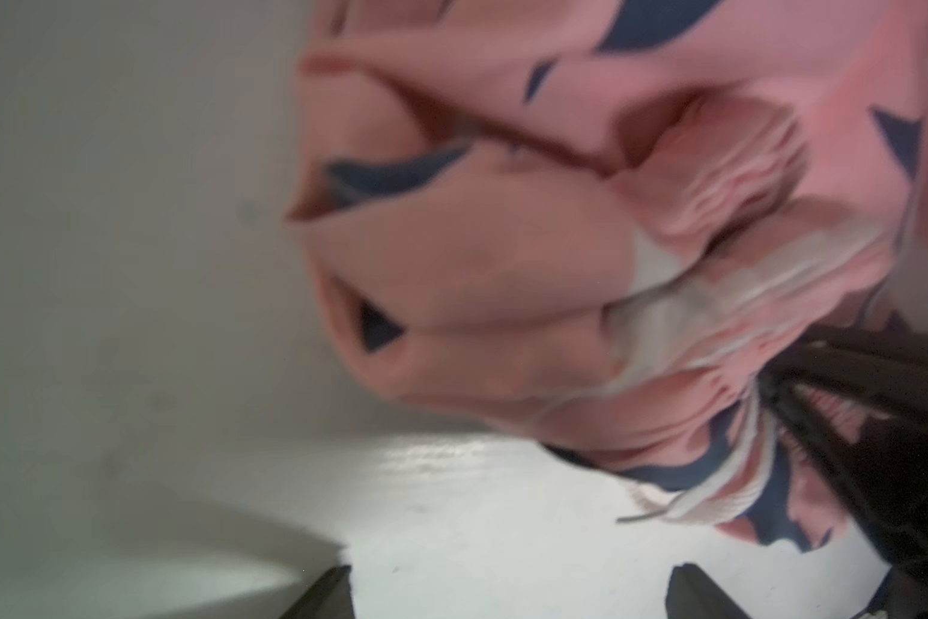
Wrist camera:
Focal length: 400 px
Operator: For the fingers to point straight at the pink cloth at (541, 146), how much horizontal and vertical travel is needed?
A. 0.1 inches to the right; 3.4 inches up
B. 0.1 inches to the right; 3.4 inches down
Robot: A.
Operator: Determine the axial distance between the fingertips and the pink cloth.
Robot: 0.3 inches
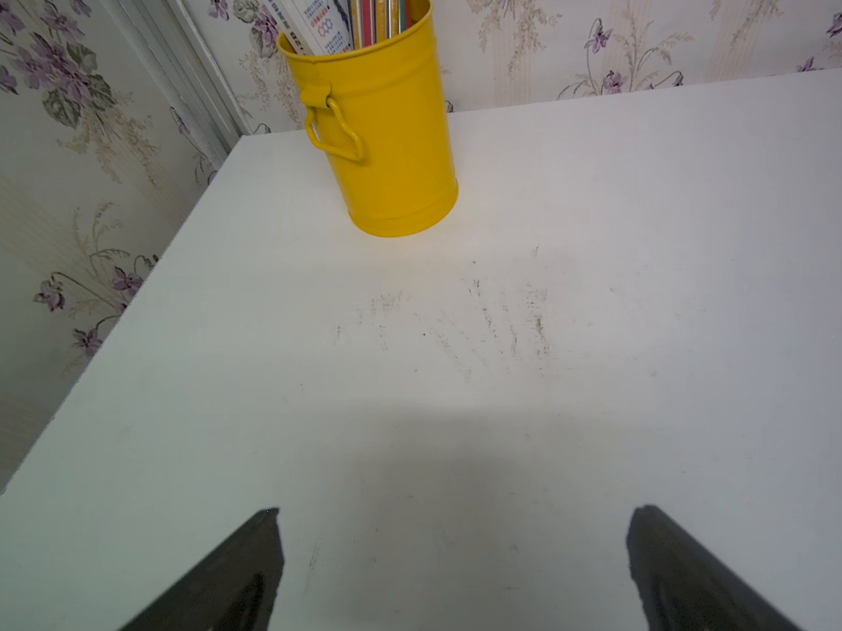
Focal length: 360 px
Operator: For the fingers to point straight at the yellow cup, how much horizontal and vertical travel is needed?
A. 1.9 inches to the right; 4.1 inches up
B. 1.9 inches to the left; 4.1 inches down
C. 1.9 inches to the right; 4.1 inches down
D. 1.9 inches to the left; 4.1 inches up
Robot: D.
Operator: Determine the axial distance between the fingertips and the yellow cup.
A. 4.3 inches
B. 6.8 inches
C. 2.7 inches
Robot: B.
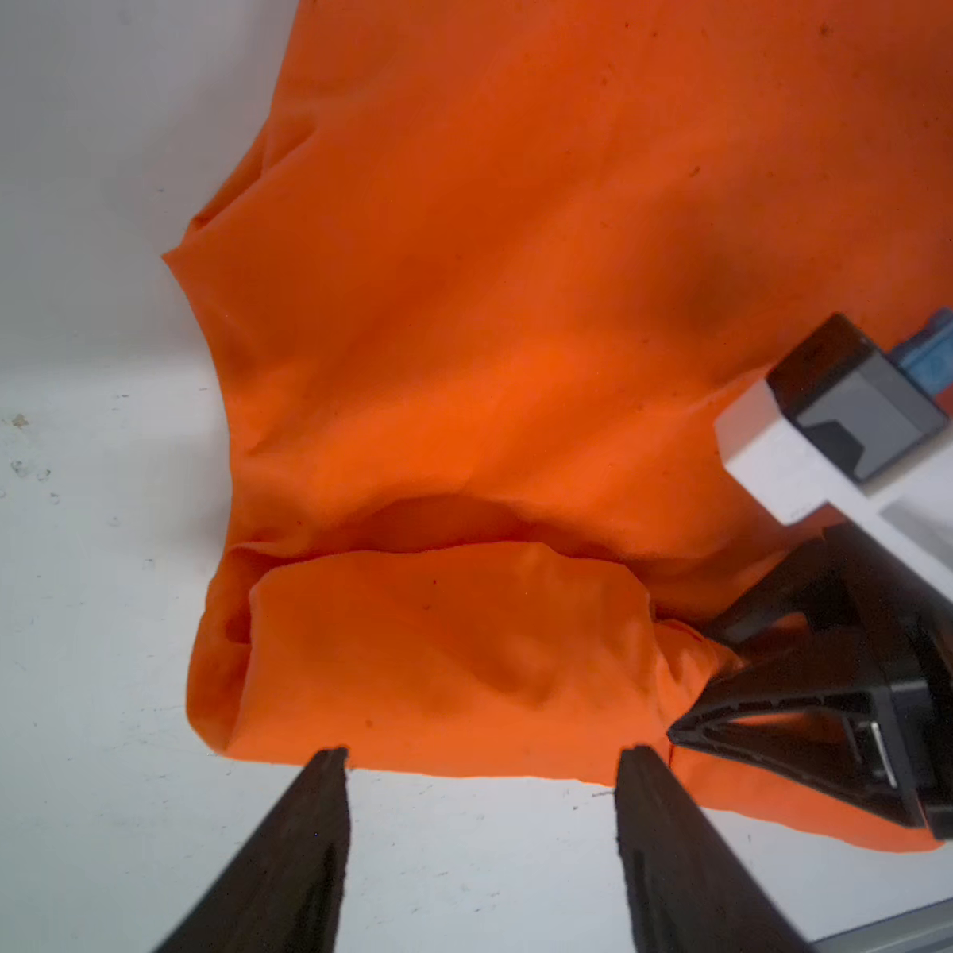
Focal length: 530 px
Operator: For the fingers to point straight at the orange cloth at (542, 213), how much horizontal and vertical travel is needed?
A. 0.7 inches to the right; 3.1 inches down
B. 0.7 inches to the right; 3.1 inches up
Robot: B.
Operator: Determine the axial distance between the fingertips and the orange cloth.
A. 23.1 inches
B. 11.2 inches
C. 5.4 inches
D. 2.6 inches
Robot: C.
